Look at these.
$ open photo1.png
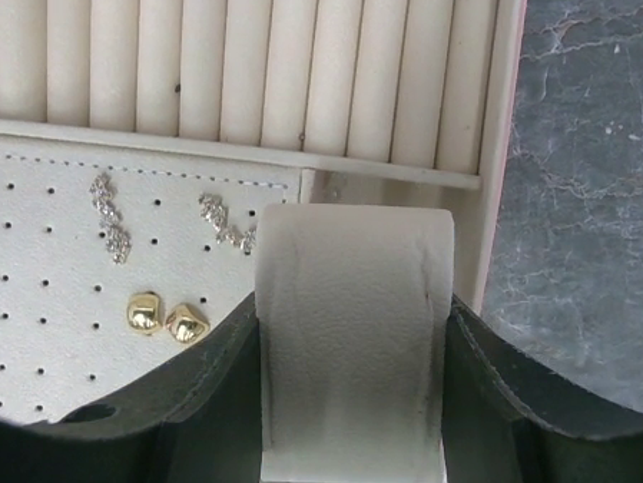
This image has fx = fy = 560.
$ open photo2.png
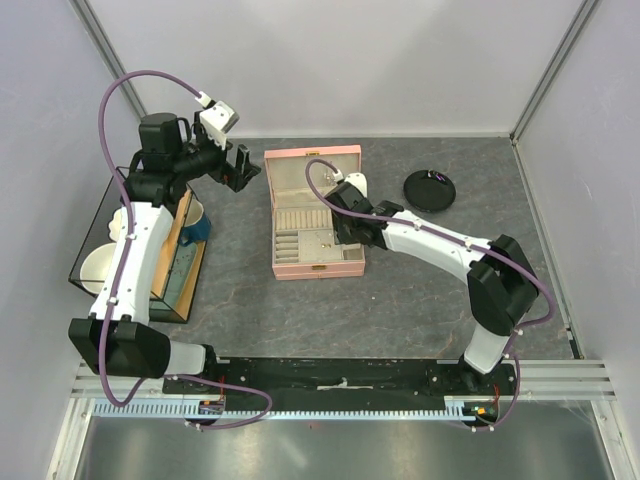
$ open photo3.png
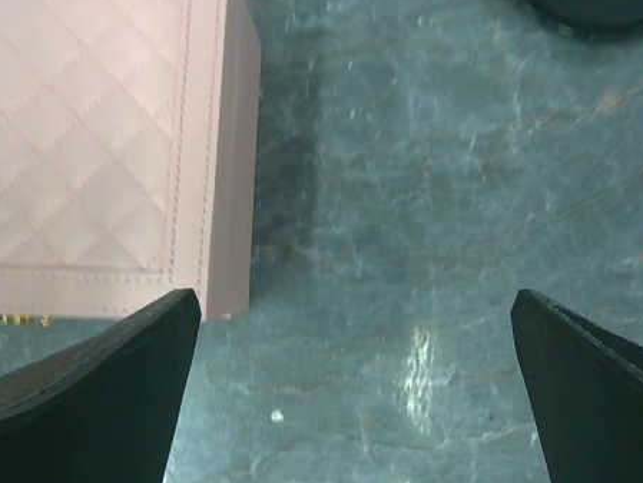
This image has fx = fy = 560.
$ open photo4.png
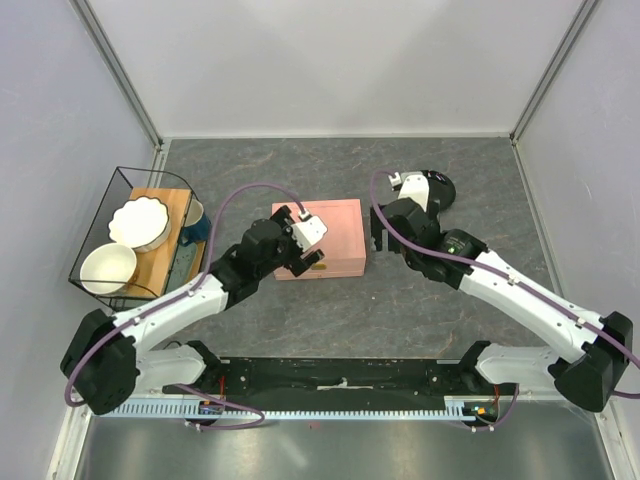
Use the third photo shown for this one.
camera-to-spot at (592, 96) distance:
35 centimetres
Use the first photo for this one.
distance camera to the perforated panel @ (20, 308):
18 centimetres
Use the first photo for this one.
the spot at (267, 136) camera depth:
17 centimetres
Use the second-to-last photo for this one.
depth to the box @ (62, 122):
26 centimetres
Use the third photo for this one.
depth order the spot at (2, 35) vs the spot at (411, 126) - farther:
the spot at (411, 126)
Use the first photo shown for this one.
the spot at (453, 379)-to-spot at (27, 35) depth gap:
6 centimetres
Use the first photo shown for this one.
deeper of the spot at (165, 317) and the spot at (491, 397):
the spot at (165, 317)
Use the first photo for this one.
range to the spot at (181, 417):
7 centimetres
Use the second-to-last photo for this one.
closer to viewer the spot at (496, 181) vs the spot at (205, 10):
the spot at (205, 10)
